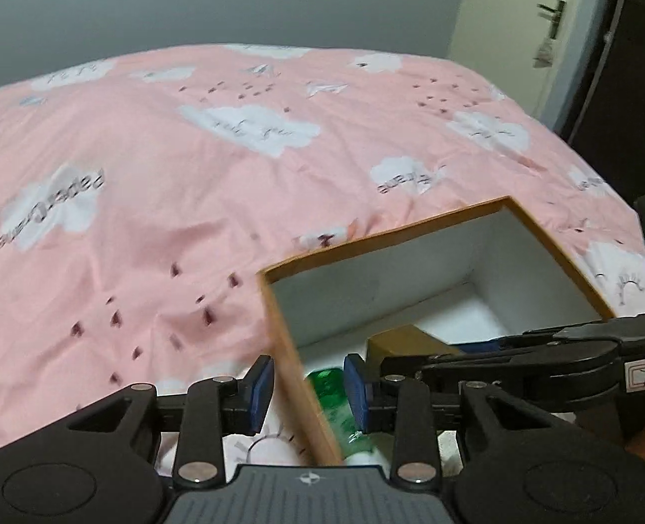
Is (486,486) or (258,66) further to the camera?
(258,66)

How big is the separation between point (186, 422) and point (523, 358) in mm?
124

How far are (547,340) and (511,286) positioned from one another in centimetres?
13.4

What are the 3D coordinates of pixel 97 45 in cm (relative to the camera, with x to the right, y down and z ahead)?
(-105.7, -105.1, 130.8)

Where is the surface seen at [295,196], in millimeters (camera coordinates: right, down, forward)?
(-33, -82, 461)

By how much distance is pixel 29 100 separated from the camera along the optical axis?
23.39 inches

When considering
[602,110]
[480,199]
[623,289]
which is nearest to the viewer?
[623,289]

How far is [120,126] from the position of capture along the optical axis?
16.50 inches

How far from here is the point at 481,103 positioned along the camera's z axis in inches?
33.30

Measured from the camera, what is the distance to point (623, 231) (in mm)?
585

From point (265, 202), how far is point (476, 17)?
2.366 metres

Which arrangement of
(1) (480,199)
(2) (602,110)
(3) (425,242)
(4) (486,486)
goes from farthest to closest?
1. (2) (602,110)
2. (1) (480,199)
3. (3) (425,242)
4. (4) (486,486)

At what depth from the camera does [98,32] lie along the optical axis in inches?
50.03

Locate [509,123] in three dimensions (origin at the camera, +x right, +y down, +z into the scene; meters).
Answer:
(0.466, -0.348, 0.797)

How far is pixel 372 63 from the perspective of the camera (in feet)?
3.087

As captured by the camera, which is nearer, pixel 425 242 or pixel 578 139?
pixel 425 242

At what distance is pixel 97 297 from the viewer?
0.310 meters

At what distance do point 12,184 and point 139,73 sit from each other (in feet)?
1.773

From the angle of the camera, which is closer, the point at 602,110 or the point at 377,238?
the point at 377,238

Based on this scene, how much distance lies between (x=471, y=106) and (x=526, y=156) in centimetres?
21.5

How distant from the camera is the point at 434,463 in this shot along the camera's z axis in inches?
2.45

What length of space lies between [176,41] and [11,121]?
1.329m

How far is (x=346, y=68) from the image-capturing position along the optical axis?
0.913 m
